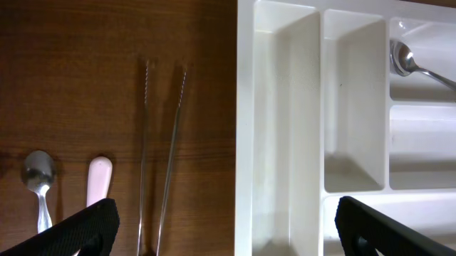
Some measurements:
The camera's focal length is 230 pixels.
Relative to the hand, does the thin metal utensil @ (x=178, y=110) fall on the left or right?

Left, that's it.

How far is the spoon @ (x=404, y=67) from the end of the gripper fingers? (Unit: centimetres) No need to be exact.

That's about 32 centimeters.

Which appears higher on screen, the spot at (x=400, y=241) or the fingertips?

In the shot, the fingertips appear higher than the spot at (x=400, y=241).

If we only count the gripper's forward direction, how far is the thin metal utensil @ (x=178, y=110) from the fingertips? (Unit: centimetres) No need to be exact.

17 centimeters forward.

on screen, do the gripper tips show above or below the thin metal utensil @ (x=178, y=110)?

In the frame, the gripper tips are below the thin metal utensil @ (x=178, y=110).

